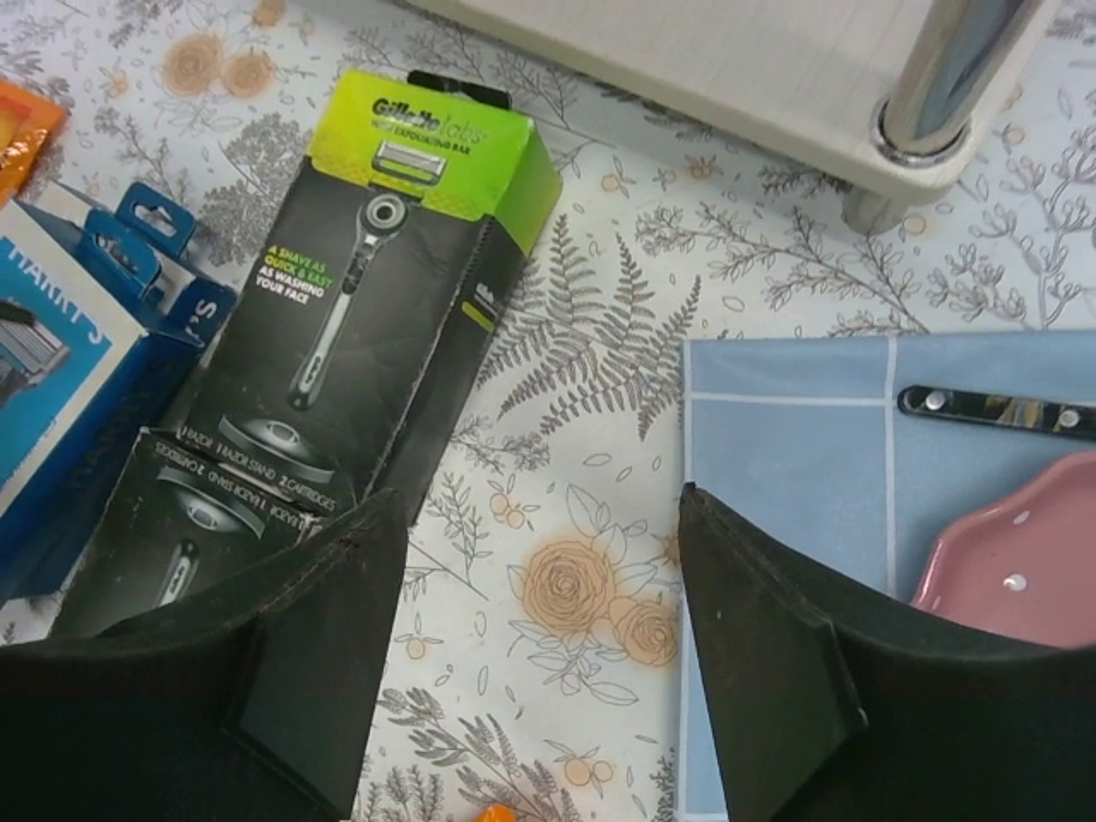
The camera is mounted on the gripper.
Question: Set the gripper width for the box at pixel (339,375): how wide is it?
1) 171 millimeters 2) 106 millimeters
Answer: 2

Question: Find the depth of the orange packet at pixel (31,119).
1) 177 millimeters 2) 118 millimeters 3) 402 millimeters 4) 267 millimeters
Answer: 3

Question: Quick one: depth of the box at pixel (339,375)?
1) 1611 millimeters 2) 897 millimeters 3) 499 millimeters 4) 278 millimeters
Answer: 4

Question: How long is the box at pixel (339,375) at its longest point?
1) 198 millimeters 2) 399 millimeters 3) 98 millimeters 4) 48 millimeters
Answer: 1

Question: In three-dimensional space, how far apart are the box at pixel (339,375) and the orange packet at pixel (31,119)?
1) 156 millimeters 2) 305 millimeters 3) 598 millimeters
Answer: 2

